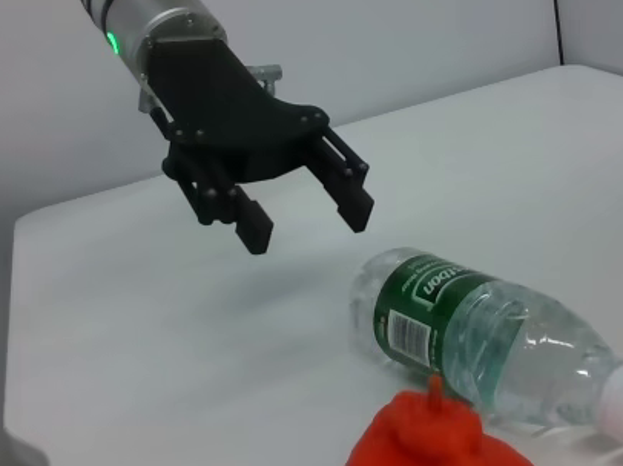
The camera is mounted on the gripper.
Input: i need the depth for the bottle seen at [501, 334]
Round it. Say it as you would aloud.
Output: Forty-two centimetres
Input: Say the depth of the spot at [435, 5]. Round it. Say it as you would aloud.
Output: Ninety-six centimetres
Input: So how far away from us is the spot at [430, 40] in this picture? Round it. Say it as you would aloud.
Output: Ninety-seven centimetres
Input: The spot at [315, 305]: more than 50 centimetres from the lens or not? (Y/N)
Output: Y
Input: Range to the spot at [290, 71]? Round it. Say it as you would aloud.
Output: Ninety-three centimetres
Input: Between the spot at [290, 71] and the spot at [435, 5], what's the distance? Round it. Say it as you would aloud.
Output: Seventeen centimetres
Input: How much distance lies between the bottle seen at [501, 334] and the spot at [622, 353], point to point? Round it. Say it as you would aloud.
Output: Nine centimetres
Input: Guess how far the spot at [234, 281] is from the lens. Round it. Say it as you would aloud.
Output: Sixty-six centimetres
